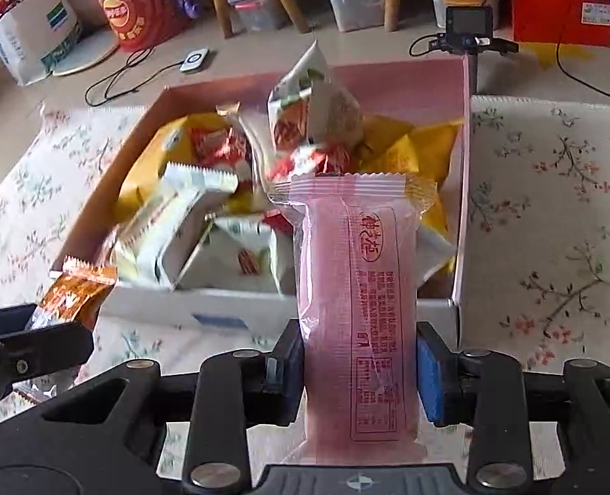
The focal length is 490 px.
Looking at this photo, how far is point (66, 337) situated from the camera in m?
0.152

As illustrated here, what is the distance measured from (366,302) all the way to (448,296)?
9.9 cm

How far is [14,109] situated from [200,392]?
1.734m

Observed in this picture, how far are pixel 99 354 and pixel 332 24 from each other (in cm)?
105.0

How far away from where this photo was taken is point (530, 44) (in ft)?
2.911

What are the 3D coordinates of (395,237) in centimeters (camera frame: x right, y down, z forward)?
(2.4, -0.2, 13.0)

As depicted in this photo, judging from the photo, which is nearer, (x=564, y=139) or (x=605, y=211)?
(x=605, y=211)

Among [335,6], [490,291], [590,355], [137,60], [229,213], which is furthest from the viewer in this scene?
[137,60]

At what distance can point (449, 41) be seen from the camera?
786 mm

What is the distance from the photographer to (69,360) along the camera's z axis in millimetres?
152

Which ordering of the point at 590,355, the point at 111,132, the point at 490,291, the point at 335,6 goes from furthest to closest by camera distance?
the point at 335,6, the point at 111,132, the point at 490,291, the point at 590,355

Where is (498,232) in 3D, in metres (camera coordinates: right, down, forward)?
(0.113, -0.008, 0.270)

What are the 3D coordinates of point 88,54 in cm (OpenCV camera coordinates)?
(-73.7, -62.3, 142.5)

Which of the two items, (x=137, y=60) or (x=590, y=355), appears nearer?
(x=590, y=355)

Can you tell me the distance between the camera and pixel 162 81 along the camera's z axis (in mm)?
1166

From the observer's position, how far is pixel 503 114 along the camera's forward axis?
0.328 m

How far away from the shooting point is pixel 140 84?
119.3cm

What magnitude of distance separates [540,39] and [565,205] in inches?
31.89

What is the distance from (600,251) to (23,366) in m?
0.283

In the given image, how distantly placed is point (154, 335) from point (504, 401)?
0.255 meters

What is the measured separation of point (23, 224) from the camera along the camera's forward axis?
411mm

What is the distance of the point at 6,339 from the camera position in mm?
135

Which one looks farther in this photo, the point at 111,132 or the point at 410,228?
the point at 111,132
